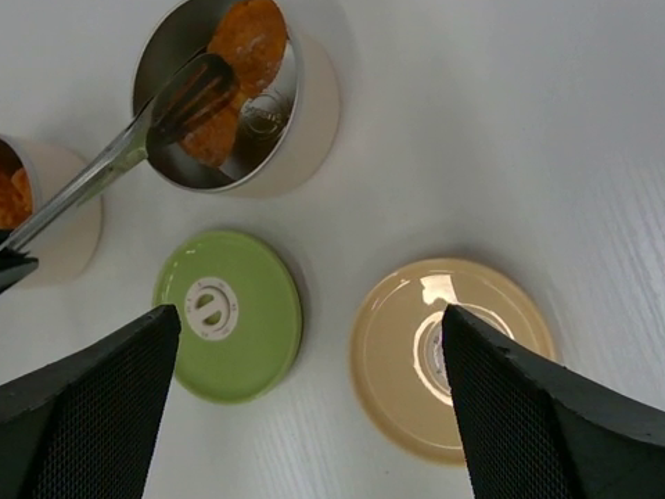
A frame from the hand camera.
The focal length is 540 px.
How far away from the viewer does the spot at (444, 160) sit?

12.3 in

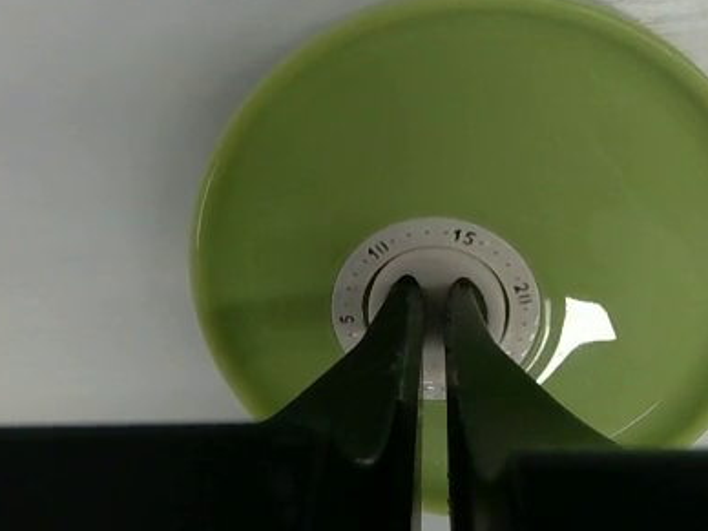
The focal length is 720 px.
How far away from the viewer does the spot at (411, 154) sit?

5.5 in

